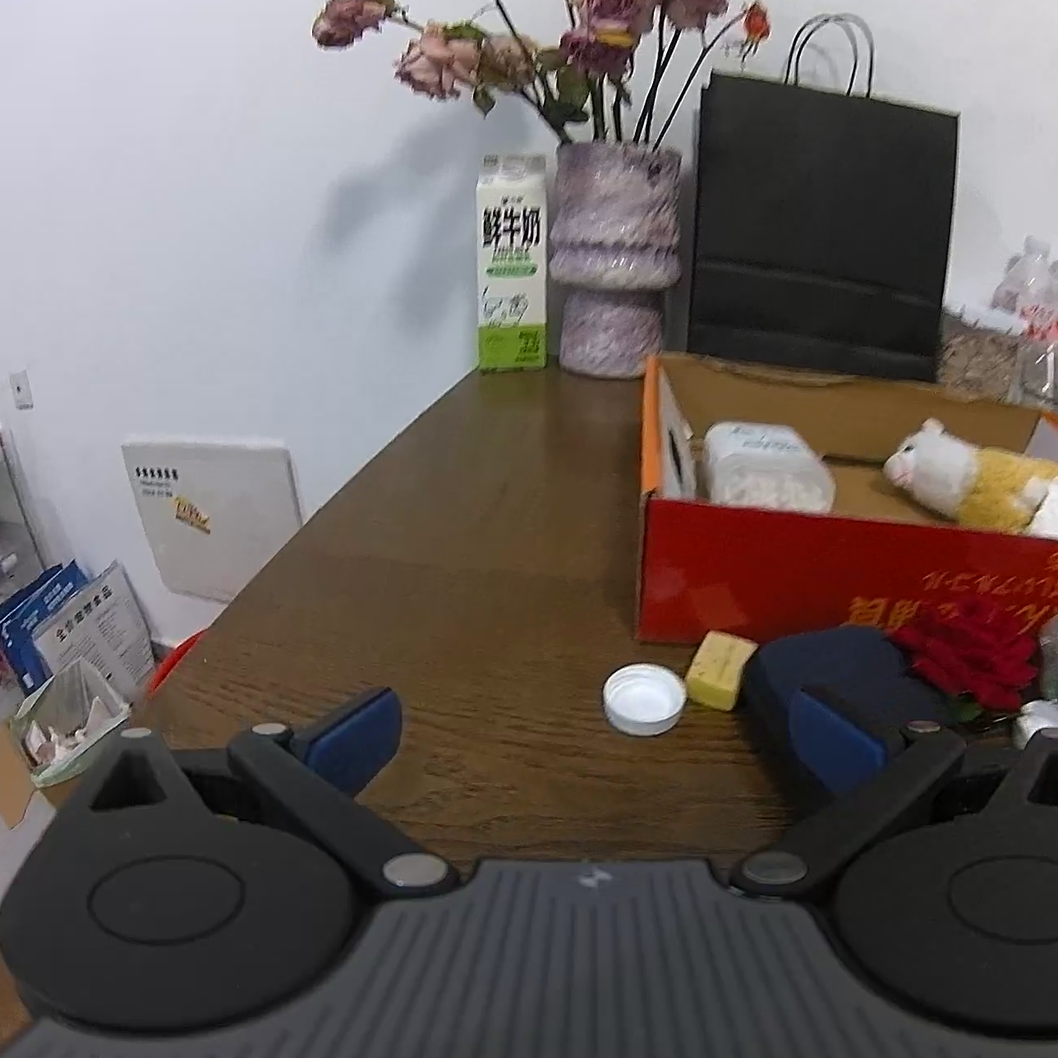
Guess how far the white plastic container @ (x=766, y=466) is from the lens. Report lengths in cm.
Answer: The depth is 32.9 cm.
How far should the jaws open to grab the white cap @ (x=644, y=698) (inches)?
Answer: Maybe 1.2 in.
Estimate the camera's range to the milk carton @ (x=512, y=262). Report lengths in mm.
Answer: It's 579 mm away.
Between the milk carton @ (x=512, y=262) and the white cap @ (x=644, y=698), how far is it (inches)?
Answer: Straight line: 19.9 in.
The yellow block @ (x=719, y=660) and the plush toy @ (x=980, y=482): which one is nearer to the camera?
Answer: It's the yellow block.
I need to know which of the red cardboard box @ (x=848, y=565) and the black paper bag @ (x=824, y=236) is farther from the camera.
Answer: The black paper bag is further.
